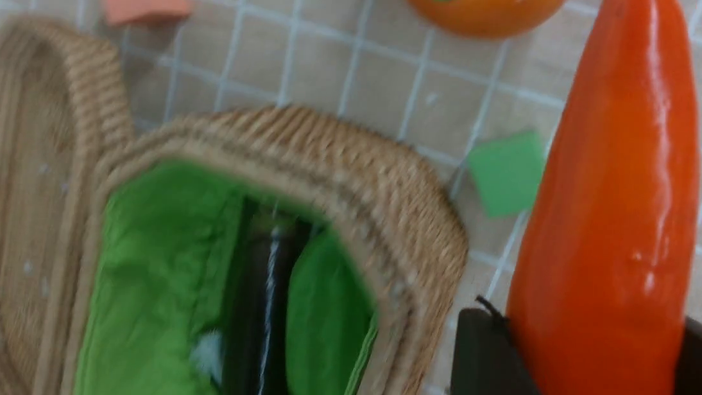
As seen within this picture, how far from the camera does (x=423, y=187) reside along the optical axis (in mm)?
305

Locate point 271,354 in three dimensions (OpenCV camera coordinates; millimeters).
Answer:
(-47, 94, 343)

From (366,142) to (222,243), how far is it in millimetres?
108

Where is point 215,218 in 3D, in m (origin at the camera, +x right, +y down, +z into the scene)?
(-0.079, 0.012, 0.338)

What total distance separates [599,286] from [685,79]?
0.04 meters

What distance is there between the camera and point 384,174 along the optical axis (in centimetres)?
27.2

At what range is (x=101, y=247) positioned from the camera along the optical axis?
28.3 cm

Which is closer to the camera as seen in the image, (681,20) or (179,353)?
(681,20)

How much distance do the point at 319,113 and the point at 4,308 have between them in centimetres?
29.1

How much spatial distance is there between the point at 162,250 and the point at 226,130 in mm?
95

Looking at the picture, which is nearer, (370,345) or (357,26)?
(370,345)

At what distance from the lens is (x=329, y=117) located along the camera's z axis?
1.172 feet

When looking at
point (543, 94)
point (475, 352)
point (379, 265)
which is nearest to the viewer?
point (475, 352)

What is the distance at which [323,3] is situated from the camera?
35.7 centimetres

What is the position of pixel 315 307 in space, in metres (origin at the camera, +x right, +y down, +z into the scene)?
(-0.019, 0.058, 0.301)

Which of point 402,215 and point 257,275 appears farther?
point 257,275

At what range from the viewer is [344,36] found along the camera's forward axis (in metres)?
0.35

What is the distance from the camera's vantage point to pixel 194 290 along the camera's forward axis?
0.34 metres

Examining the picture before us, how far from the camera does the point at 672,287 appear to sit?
99mm

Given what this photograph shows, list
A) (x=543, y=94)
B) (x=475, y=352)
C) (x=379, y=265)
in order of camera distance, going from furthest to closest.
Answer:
(x=543, y=94) > (x=379, y=265) > (x=475, y=352)

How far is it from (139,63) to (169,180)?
0.17 meters

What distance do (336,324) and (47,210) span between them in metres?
0.23

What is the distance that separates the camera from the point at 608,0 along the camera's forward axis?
108 mm
